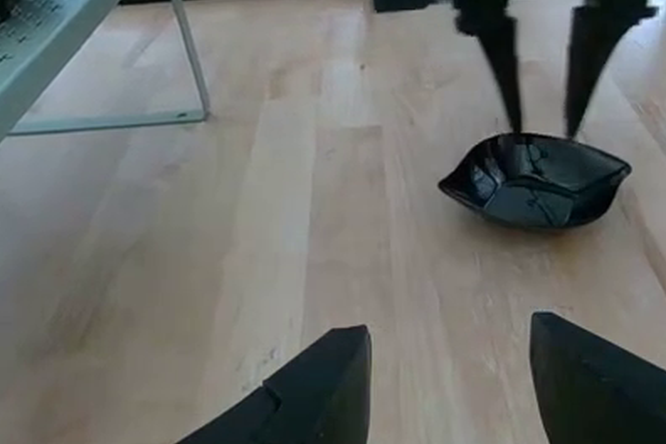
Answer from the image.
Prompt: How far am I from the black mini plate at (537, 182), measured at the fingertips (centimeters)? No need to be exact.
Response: 20 cm

